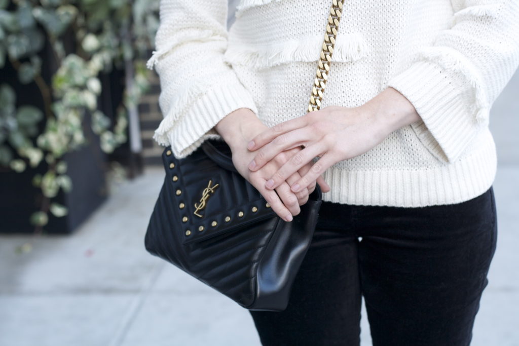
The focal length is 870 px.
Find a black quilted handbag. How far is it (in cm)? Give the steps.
Location: (227, 230)
Endpoints: (163, 161), (291, 282)
Span in the image = sqrt((291 - 163)^2 + (282 - 161)^2) = 176 px
True span: about 22.0 cm
Depth = focal length * true span / span in the image = 870 * 22.0 / 176 = 108.8 cm
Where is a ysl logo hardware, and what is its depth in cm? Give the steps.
Location: (204, 198)
Endpoints: (195, 215), (212, 180)
Span in the image = sqrt((212 - 195)^2 + (215 - 180)^2) = 39 px
True span: about 4.8 cm
Depth = focal length * true span / span in the image = 870 * 4.8 / 39 = 107.1 cm
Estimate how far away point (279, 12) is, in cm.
110.1
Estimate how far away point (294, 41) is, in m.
1.090
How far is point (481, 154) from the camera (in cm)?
112.1
